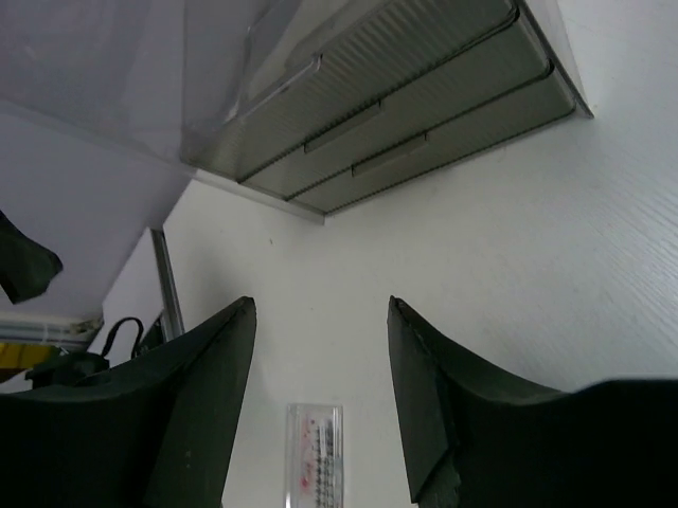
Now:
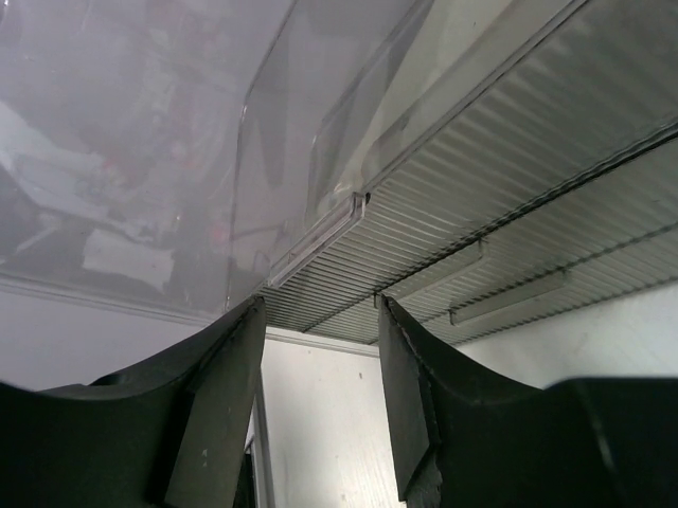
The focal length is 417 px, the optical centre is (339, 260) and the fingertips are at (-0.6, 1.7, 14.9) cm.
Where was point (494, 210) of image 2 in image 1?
[389, 79]
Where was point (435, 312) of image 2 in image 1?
[342, 168]
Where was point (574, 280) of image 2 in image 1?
[433, 142]
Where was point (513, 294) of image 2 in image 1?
[394, 152]
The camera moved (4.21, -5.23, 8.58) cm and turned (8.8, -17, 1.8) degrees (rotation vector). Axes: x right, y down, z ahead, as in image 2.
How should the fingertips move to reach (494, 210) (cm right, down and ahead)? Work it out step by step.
Match in image 1: (389, 79)
Lens distortion: small
With the camera's turn undone = (389, 79) rotated by (-8.8, 17, -1.8) degrees = (512, 137)
Shift in y = 137 - 210 = -73 px
Pixels from centre = 137 - 260 = -123 px
Depth = (focal length × move down - pixels from centre × move ahead) / shift = (417 × (-5.23) - (-123) × 8.58) / (-73) = (-2180.91 - (-1055.34)) / (-73) = -1125.57 / (-73) = 15.4 cm
Right of the camera = (x - centre x) × depth / focal length = (494 - 339) × 15.4 / 417 = 5.7 cm
Down from the camera = (y - centre y) × depth / focal length = (210 - 260) × 15.4 / 417 = -1.8 cm
Offset = (right, down, depth) - fingertips = (5.7, -1.8, 15.4) - (-0.6, 1.7, 14.9) = (6.3, -3.5, 0.5) cm
Is that point where the fingertips would close? no
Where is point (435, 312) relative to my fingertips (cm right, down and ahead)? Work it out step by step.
Match in image 1: (342, 168)
Lens distortion: small
With the camera's turn undone = (342, 168) rotated by (-8.8, 17, -1.8) degrees = (466, 229)
Shift in y = 229 - 312 = -83 px
Pixels from centre = 229 - 260 = -31 px
Depth = (focal length × move down - pixels from centre × move ahead) / shift = (417 × (-5.23) - (-31) × 8.58) / (-83) = (-2180.91 - (-265.98)) / (-83) = -1914.93 / (-83) = 23.1 cm
Right of the camera = (x - centre x) × depth / focal length = (435 - 339) × 23.1 / 417 = 5.3 cm
Down from the camera = (y - centre y) × depth / focal length = (312 - 260) × 23.1 / 417 = 2.9 cm
Offset = (right, down, depth) - fingertips = (5.3, 2.9, 23.1) - (-0.6, 1.7, 14.9) = (5.9, 1.2, 8.2) cm
Is that point where the fingertips would close? no
